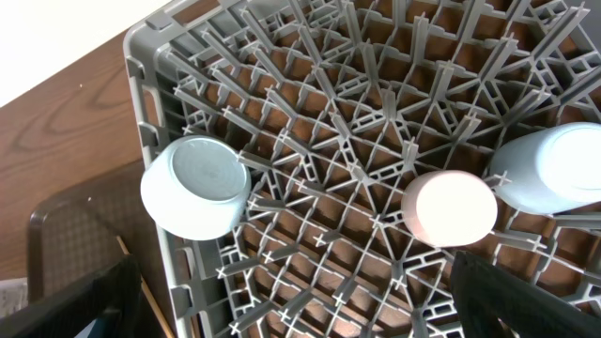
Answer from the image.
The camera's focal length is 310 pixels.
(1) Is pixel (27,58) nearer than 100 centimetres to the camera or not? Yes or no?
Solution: yes
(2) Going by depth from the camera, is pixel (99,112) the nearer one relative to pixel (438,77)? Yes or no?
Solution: no
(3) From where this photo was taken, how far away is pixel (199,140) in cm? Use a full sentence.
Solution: Looking through the camera, pixel (199,140) is about 32.8 centimetres away.
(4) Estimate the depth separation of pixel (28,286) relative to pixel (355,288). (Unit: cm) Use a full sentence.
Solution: Seen from the camera, pixel (28,286) lies further off than pixel (355,288) by about 14.5 centimetres.
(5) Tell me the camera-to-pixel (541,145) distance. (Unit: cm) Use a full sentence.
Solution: From the lens, pixel (541,145) is about 22.3 centimetres away.
